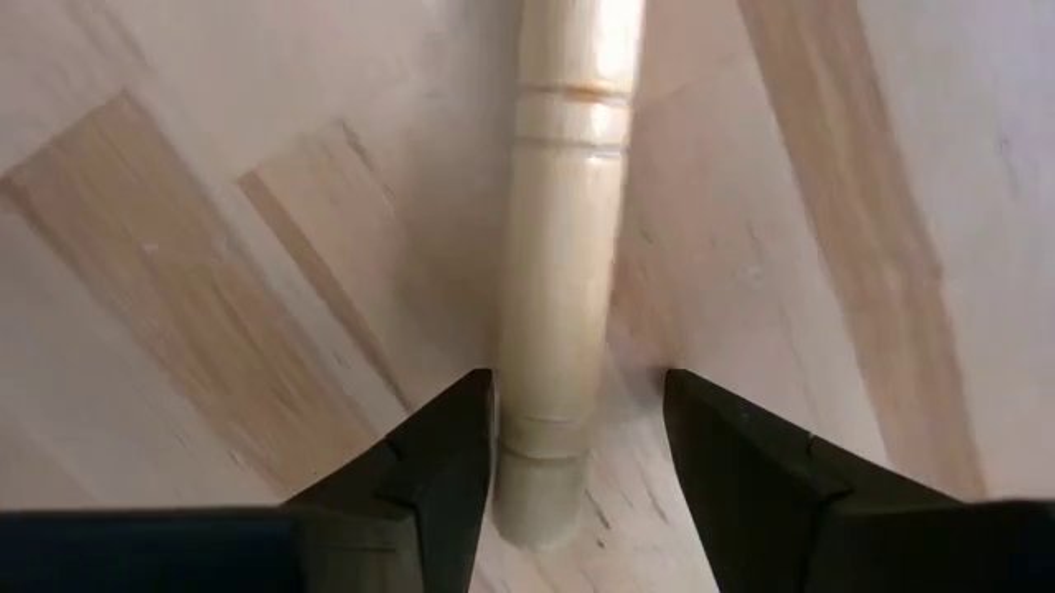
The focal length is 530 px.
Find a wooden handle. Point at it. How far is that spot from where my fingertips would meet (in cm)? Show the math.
Where the fingertips would meet: pixel (588, 386), depth ≈ 10.9 cm
Wooden handle: pixel (581, 33), depth ≈ 7.7 cm
Ahead = object depth - fingertip depth = 7.7 - 10.9 = -3.2 cm
Right of the fingertips ≈ -0.4 cm
Down from the fingertips ≈ -5.6 cm
Straight-line distance = √(ahead² + right² + down²) = √((-3.2)² + (-0.4)² + (-5.6)²) = 6.5 cm
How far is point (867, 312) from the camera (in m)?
0.11
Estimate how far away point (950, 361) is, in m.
0.11
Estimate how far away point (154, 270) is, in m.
0.11
